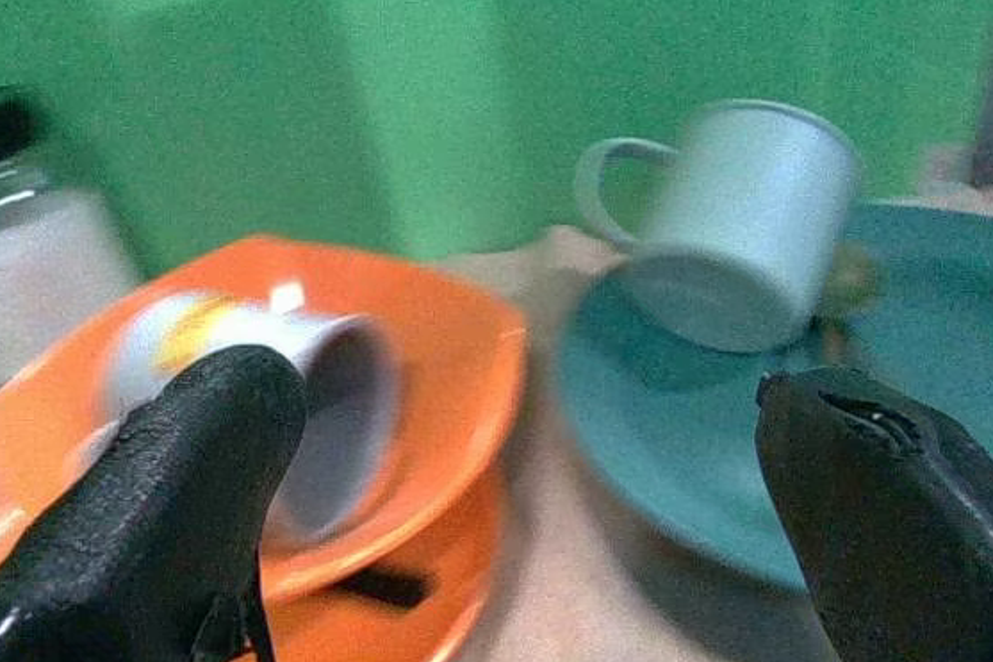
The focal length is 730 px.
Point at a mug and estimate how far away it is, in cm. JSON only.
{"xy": [733, 248], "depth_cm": 26.7}
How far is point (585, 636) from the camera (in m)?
0.23
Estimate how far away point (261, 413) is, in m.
0.09
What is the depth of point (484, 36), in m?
0.38
